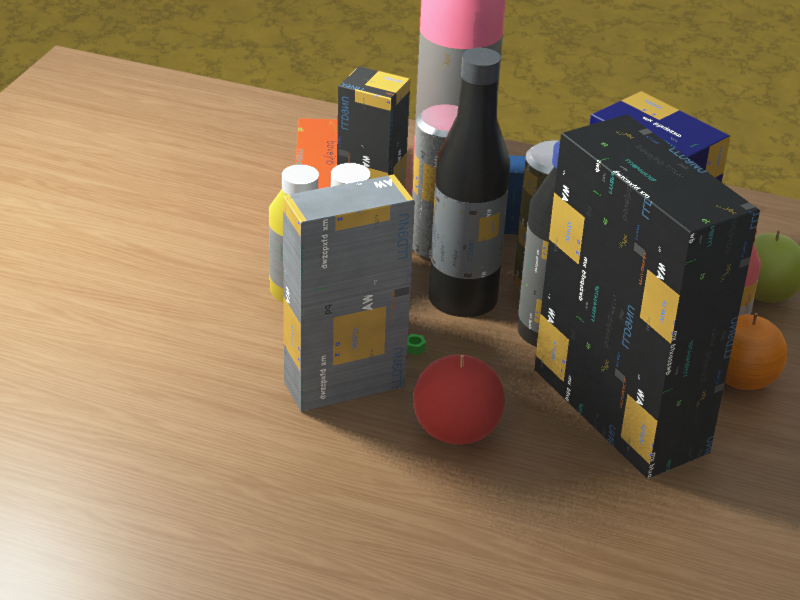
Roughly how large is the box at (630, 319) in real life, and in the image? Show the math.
True size ~ 23.5 cm
Endpoints: (606, 438), (666, 142)
Apparent size = sqrt((666 - 606)**2 + (438 - 142)**2) = 302 px
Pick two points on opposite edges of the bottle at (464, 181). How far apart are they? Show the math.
True size ~ 5.8 cm
Endpoints: (435, 180), (507, 184)
Apparent size = sqrt((507 - 435)**2 + (184 - 180)**2) = 72 px
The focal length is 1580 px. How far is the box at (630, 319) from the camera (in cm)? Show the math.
Distance = focal length * true size / apparent size = 1580 * 23.5 / 302 = 122.9 cm
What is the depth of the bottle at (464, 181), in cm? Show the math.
Distance = focal length * true size / apparent size = 1580 * 5.8 / 72 = 127.3 cm
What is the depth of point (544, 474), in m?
1.188
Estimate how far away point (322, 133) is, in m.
1.504
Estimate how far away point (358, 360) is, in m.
1.228
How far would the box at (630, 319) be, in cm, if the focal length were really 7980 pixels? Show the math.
Distance = focal length * true size / apparent size = 7980 * 23.5 / 302 = 621.0 cm
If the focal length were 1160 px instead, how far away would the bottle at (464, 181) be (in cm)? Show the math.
Distance = focal length * true size / apparent size = 1160 * 5.8 / 72 = 93.4 cm
